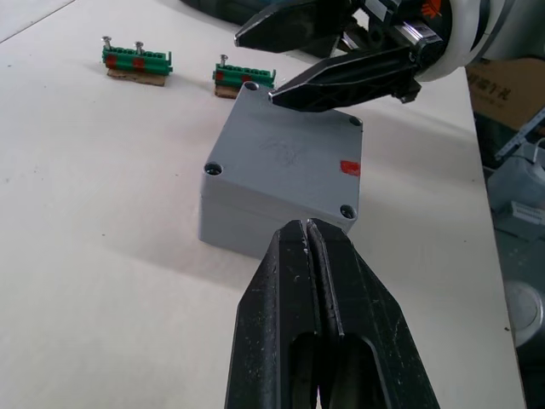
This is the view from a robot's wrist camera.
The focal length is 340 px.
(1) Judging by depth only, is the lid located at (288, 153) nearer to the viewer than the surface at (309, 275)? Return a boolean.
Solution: false
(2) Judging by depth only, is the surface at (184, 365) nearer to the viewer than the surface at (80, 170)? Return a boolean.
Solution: true
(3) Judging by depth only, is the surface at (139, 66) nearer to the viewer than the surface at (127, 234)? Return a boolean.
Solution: false
